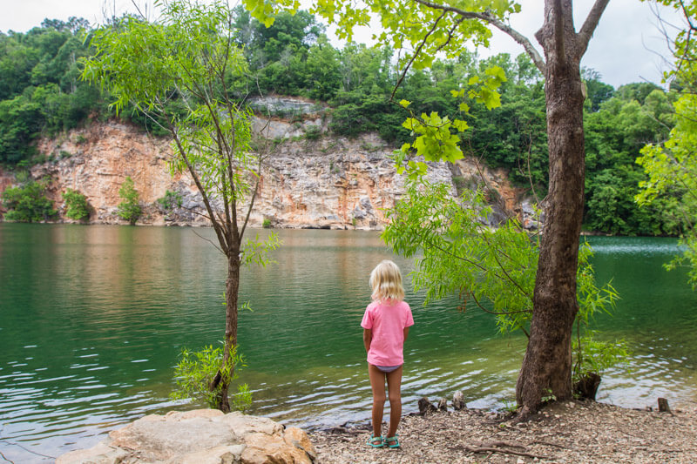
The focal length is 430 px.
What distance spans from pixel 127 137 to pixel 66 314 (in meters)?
66.7

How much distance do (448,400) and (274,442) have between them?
182 inches

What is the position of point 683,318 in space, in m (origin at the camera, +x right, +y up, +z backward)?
(11.20, -2.88, -14.51)

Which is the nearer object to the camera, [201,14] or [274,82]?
[201,14]

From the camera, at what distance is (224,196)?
589 cm

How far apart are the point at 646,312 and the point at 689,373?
7.23 metres

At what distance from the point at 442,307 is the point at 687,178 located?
353 inches

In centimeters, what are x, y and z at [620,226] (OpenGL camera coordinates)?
(3907, 75, -6228)

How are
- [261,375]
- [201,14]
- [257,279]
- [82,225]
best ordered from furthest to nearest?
[82,225] > [257,279] > [261,375] > [201,14]

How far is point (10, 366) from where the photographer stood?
9484 mm

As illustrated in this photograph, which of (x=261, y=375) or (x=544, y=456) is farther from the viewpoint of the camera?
(x=261, y=375)

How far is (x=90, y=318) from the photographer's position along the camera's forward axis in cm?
1379

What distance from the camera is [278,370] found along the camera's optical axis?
9539 millimetres

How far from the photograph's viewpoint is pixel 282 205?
232ft

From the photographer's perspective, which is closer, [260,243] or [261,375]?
[260,243]

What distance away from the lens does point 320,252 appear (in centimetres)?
3519

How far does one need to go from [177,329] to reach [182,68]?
9.20 metres

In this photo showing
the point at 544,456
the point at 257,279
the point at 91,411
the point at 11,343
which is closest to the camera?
the point at 544,456

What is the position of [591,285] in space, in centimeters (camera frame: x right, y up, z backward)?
(331, -74, -592)

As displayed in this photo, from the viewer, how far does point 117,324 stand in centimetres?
1317

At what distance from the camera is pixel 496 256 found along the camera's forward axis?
6.13 meters

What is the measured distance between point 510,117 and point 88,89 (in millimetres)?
68898

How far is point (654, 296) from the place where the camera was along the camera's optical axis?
60.4 ft
